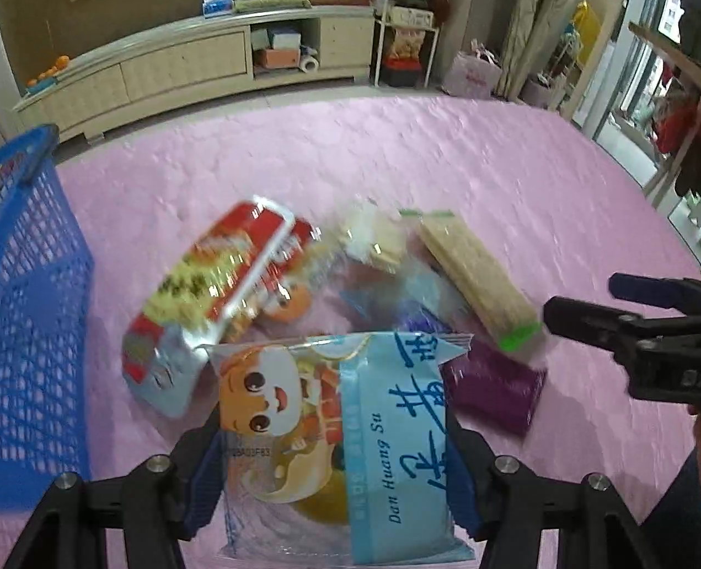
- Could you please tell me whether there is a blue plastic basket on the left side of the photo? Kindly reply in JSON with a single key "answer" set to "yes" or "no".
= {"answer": "yes"}
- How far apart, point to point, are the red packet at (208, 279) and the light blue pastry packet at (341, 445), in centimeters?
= 12.6
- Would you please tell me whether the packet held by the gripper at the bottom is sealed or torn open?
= The packet appears to be sealed.
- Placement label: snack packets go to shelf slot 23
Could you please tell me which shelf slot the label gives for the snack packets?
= The label gives shelf slot 23 for the snack packets.
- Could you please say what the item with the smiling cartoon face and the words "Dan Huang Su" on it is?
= It is a packaged pastry in a clear and light blue wrapper.
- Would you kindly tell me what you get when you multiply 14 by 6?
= Multiplying 14 by 6 gives 84.
